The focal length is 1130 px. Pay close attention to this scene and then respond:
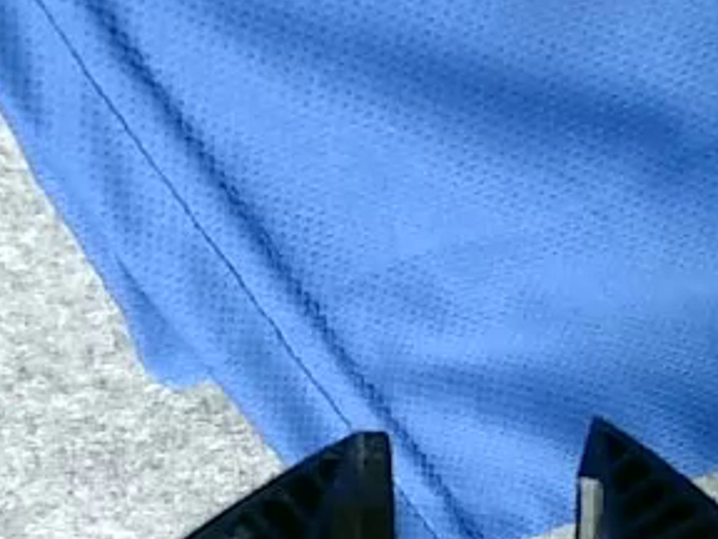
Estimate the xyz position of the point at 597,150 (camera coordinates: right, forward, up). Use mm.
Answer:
(35, 165, 17)

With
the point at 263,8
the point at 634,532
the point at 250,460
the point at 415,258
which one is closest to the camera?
the point at 634,532

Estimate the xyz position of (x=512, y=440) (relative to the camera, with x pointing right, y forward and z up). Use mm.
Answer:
(27, 197, -30)

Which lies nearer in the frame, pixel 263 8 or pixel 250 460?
pixel 263 8

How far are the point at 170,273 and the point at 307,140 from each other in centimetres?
3.2

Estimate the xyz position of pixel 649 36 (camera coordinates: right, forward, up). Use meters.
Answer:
(0.040, 0.155, 0.032)

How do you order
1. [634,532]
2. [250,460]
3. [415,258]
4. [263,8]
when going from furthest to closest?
[250,460]
[415,258]
[263,8]
[634,532]

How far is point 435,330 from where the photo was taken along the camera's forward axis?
18.4cm

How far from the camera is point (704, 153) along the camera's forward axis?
0.164 meters

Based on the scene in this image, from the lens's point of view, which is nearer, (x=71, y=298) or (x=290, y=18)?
(x=290, y=18)

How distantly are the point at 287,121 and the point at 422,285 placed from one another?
0.035m

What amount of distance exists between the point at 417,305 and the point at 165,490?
60 mm

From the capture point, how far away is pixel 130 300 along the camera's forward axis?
18.3 centimetres

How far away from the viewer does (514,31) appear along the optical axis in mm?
156

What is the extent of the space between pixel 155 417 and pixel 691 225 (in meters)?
0.095

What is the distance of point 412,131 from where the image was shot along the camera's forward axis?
16.5 centimetres

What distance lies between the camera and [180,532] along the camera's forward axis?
21.1 cm

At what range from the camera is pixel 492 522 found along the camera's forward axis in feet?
0.680

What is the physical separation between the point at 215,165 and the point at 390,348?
0.042 m

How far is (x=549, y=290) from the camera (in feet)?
0.588

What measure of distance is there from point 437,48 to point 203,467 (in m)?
0.088

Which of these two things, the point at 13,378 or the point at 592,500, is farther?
the point at 13,378

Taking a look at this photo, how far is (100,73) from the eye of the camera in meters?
0.162
